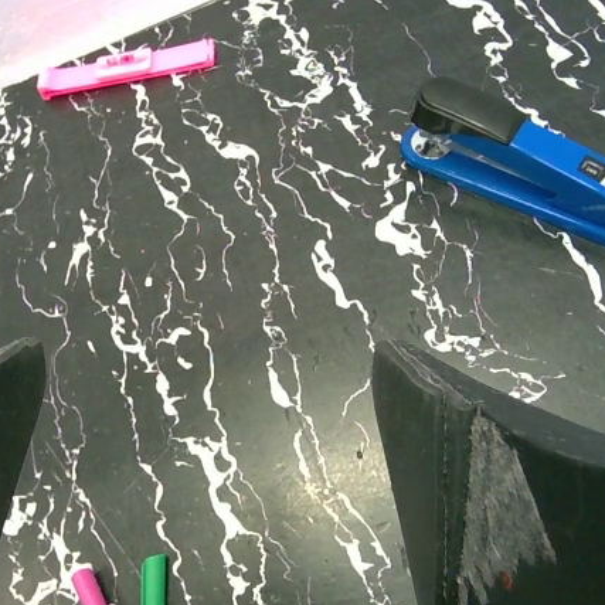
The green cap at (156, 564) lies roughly 207 millimeters from the fingertips.
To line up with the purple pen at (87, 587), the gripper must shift left.
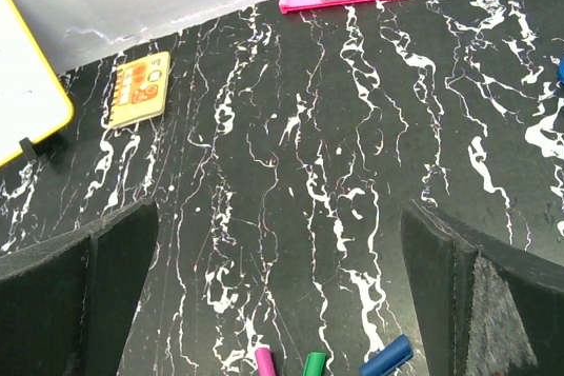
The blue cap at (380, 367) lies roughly 197 millimeters from the fingertips.
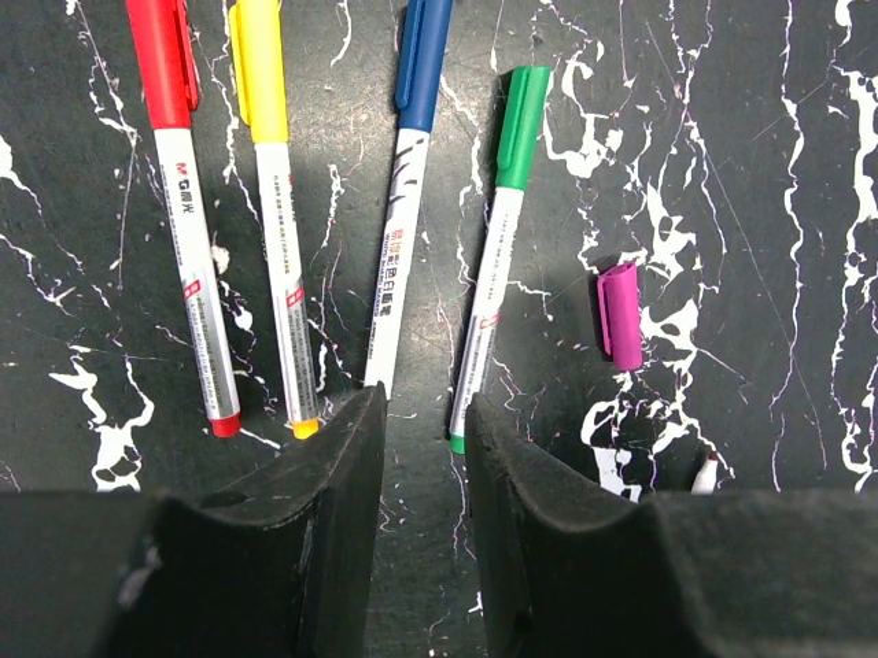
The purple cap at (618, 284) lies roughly 97 millimeters from the fingertips.
